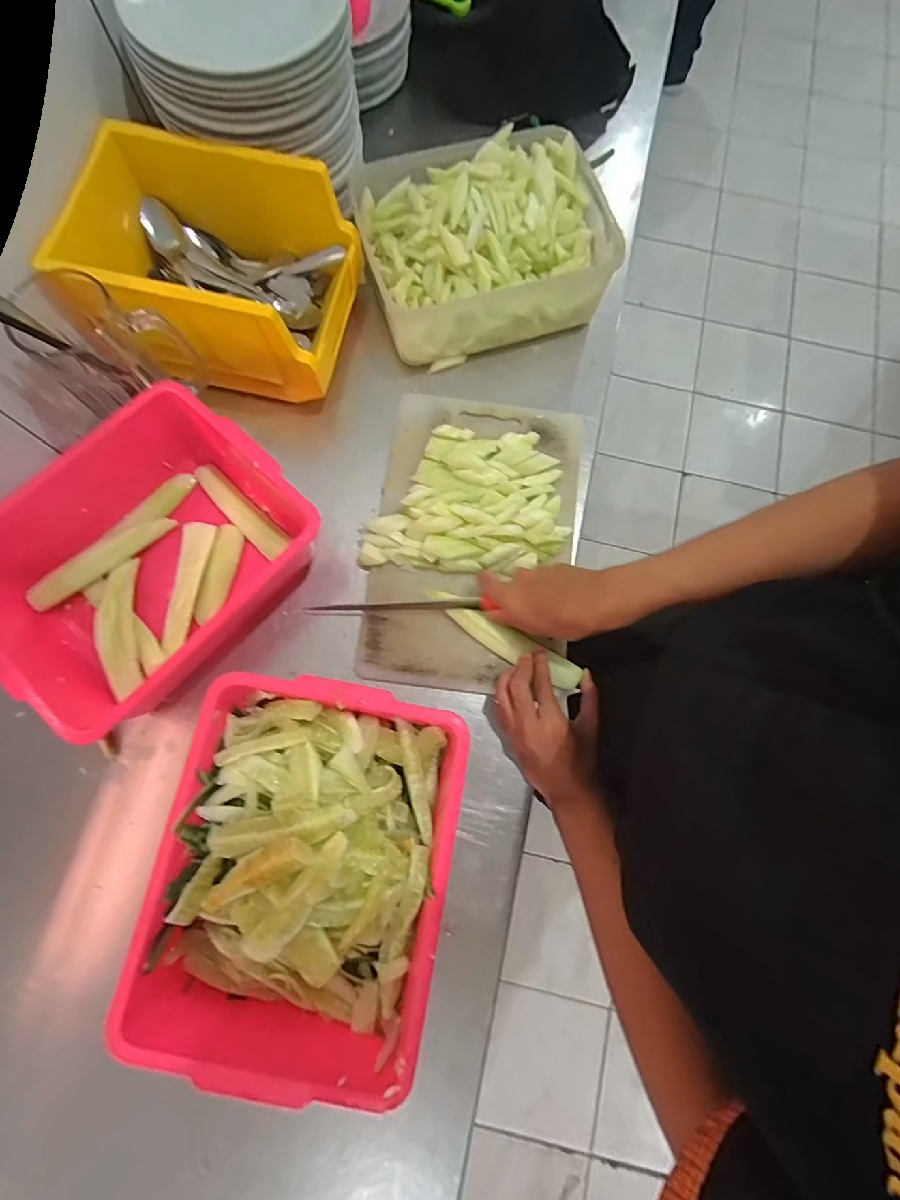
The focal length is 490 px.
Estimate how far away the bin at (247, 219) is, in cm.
55.7
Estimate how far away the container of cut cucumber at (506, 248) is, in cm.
60.7
